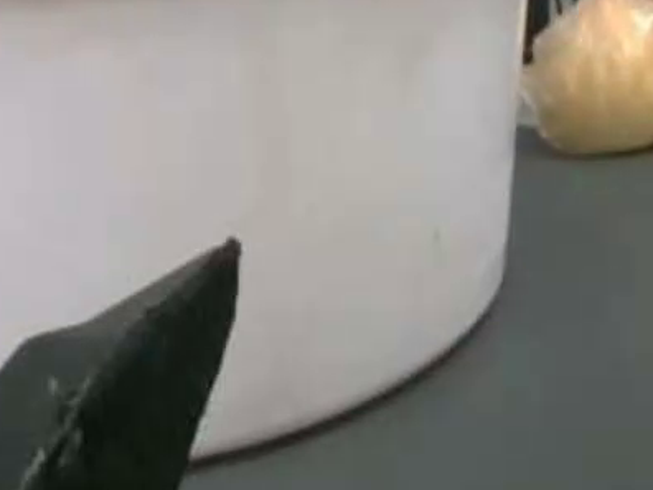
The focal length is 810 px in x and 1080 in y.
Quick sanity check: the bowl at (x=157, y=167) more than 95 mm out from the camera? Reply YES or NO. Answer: YES
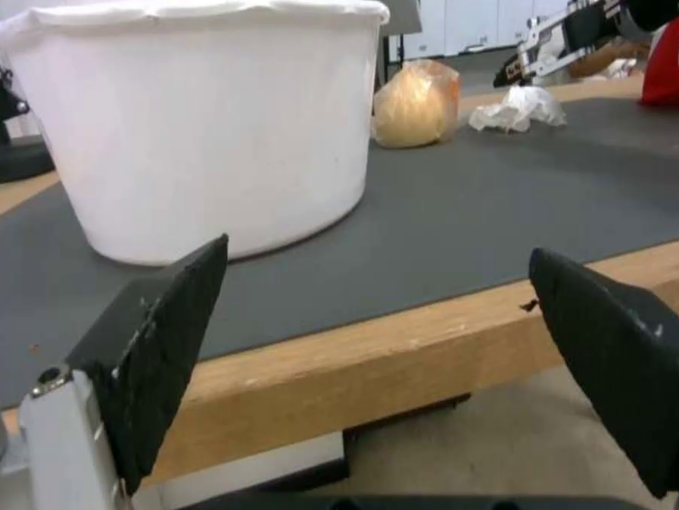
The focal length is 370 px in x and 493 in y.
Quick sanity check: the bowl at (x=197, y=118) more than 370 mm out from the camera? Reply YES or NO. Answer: NO
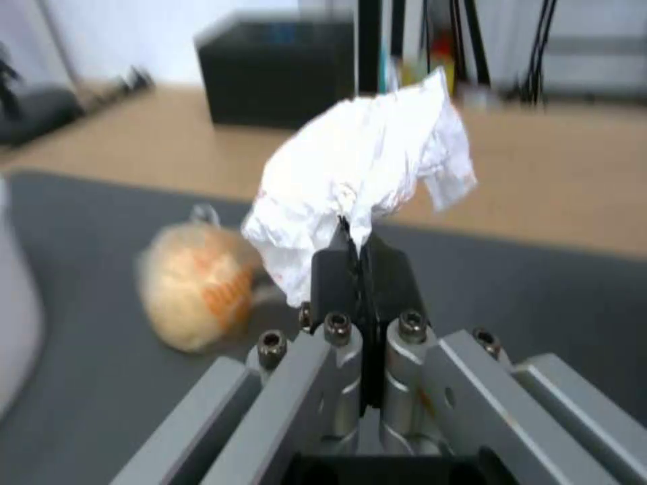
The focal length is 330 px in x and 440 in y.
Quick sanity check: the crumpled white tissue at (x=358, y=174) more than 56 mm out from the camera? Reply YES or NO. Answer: YES
